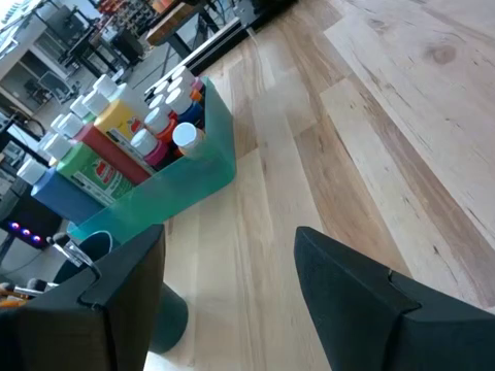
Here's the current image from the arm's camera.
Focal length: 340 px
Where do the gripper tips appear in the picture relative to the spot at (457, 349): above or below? above
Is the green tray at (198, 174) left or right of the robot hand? left
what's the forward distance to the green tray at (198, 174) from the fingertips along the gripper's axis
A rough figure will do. 27 centimetres
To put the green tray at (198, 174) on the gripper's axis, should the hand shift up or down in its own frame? down
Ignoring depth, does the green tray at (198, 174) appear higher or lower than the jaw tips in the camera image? higher
